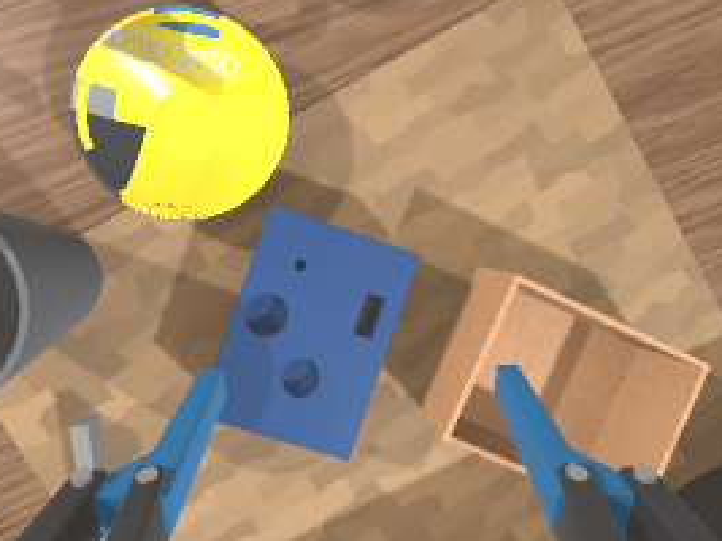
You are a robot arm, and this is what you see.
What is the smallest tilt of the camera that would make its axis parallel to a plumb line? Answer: 9 deg
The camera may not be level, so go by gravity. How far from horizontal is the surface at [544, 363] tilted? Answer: 0 deg
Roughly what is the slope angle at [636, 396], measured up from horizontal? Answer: 90 deg
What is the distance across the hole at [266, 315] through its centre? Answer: 0.02 meters
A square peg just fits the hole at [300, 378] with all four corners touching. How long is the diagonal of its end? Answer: 0.02 meters
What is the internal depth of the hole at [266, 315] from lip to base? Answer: 0.01 meters
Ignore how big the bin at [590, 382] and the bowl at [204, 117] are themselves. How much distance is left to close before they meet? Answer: 0.13 meters
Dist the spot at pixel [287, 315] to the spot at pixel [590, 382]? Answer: 0.19 meters
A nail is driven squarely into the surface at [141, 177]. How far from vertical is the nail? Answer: 40 deg
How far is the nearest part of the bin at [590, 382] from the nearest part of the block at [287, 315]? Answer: 0.04 meters
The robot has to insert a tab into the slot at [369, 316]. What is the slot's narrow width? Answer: 0.01 meters
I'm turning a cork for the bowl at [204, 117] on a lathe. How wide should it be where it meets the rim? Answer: 0.10 meters
